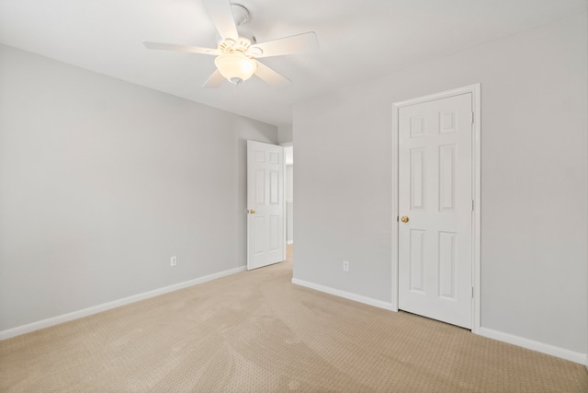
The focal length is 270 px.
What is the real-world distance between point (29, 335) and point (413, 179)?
3715 mm

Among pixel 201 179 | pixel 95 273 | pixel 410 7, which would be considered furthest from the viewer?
pixel 201 179

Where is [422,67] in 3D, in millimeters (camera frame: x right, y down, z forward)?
(1236, -1241, 2568)

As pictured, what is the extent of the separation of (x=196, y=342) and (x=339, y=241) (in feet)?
5.89

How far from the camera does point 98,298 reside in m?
2.74

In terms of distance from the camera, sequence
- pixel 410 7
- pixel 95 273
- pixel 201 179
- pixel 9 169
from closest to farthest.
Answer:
pixel 410 7 → pixel 9 169 → pixel 95 273 → pixel 201 179

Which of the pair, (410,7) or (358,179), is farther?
(358,179)

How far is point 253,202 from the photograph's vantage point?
13.9ft

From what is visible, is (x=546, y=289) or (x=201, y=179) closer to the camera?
(x=546, y=289)

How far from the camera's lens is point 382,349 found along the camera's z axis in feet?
6.76

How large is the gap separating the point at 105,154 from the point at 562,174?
4024 mm

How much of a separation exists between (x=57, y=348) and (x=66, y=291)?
2.02 ft

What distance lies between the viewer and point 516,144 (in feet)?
6.88

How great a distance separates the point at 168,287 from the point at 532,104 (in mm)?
4049

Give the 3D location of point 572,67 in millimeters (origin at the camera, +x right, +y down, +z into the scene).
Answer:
(1987, -917, 1897)

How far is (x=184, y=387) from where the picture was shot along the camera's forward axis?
1.64 m

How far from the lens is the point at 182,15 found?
1856 millimetres

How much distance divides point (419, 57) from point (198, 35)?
6.39ft

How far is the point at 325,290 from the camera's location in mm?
3273

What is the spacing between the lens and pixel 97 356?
198cm

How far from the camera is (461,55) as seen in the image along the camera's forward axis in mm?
2344

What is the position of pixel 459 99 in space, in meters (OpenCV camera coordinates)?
(1.47, -0.86, 2.36)

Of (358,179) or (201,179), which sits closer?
(358,179)
